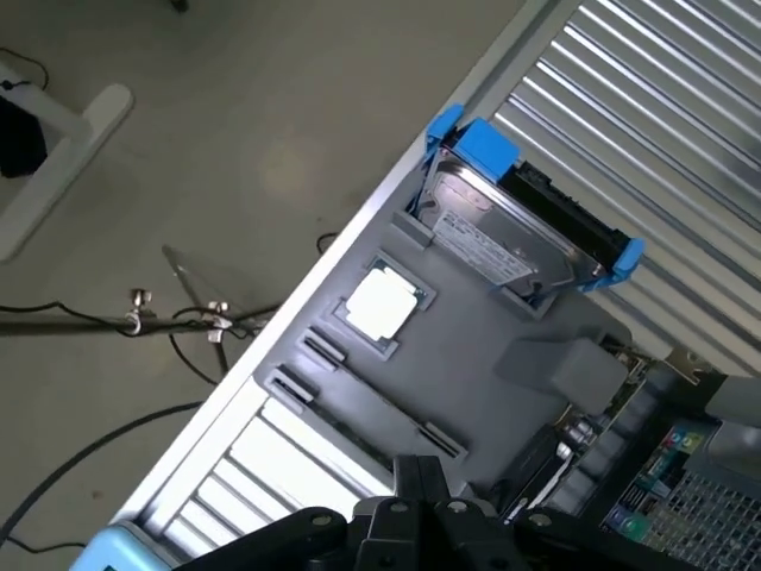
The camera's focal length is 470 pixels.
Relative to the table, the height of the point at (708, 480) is 73 mm.
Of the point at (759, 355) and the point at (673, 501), the point at (673, 501) is higher.
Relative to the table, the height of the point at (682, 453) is 40 mm.
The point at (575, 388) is 139 mm above the table.
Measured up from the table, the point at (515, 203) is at 150 mm.
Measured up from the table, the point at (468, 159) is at 156 mm.
